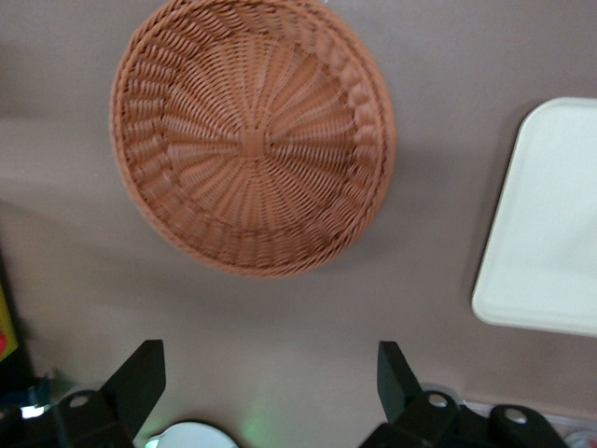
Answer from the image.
(1) Estimate depth: the tray seen at (x=546, y=225). Roughly is fine.
Solution: Relative to the camera, the tray seen at (x=546, y=225) sits at a depth of 405 mm.
(2) in the cam frame, jaws up or down toward the tray seen at (x=546, y=225)
Solution: In image space, the end effector points at the tray seen at (x=546, y=225) after moving up.
(3) Right or left: which way to slide the gripper toward the tray seen at (x=546, y=225)?
Solution: The tray seen at (x=546, y=225) is positioned to the gripper's right.
